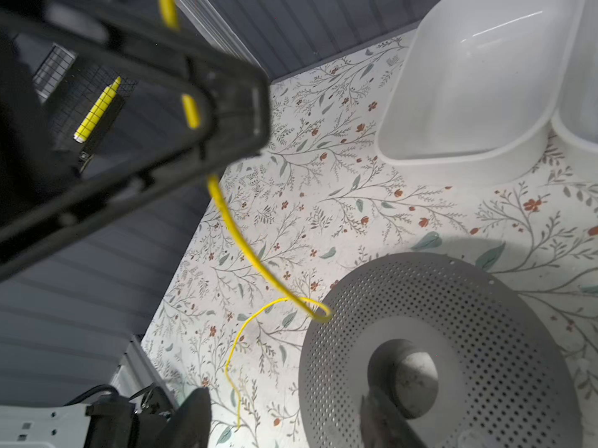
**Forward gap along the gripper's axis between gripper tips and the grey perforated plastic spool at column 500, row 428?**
About 0.044 meters.

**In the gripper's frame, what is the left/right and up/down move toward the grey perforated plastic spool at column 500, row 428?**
0.133 meters right, 0.086 meters down.

